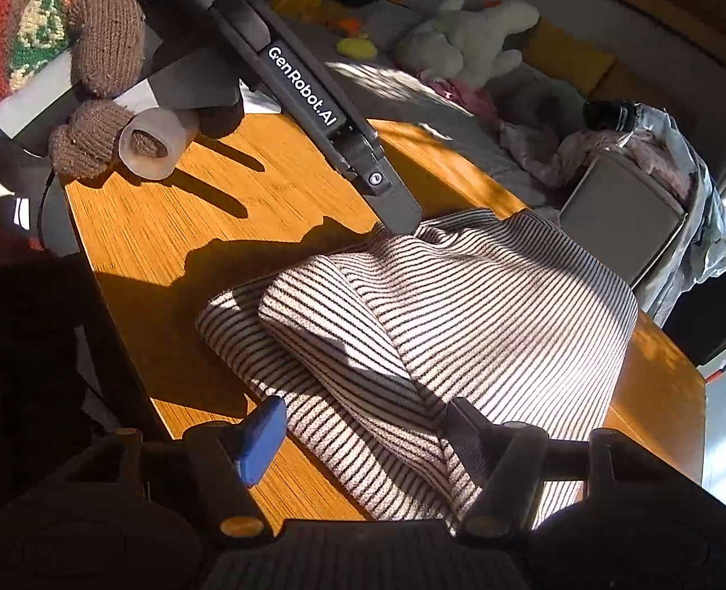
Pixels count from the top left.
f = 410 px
How far is the spot at pixel (464, 128) from me, looking through this camera? [mm] Tell me briefly.
Seen from the camera, the spot at pixel (464, 128) lies at a depth of 1120 mm.
i need the depth for the spot at pixel (631, 391)
[mm] Tell me briefly.
From the lens, the spot at pixel (631, 391) is about 319 mm away.
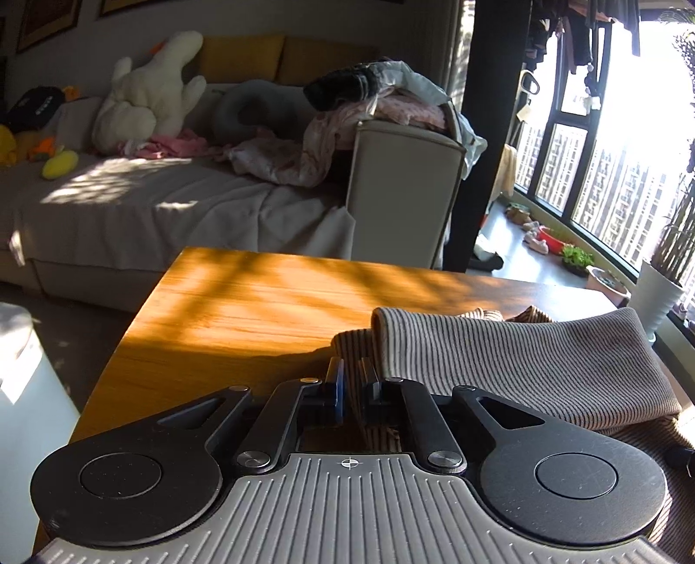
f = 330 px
How far is the spot at pixel (395, 63) from me, looking through this camera? [mm] Tell me briefly.
Seen from the camera, the spot at pixel (395, 63) lies at a depth of 586 mm.
i need the depth for the spot at pixel (398, 77)
[mm] Tell me briefly.
From the lens, the spot at pixel (398, 77) is about 598 mm away.
